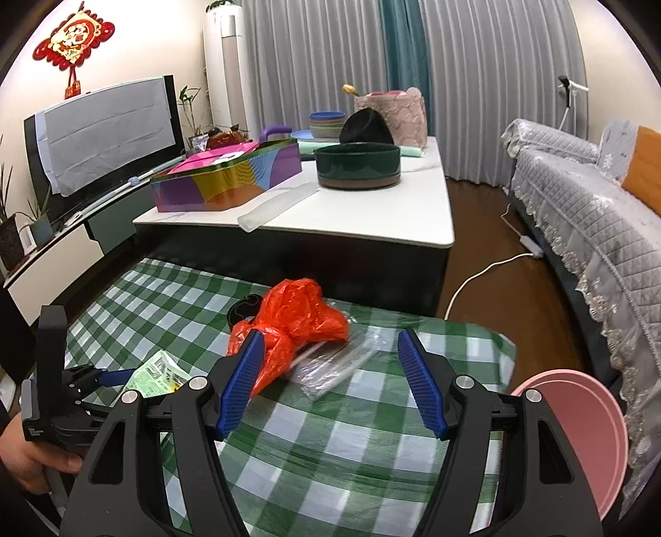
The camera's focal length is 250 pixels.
### What's the distance to the point at 431,408 from the camera position?
Around 7.3 centimetres

### What's the distance to the point at 314,67 from the camera position?
Around 159.6 centimetres

### What's the distance to the point at 360,470 from the camera position?
Around 15.3 centimetres

### What's the distance to the point at 415,174 from the camera position?
Around 43.7 centimetres

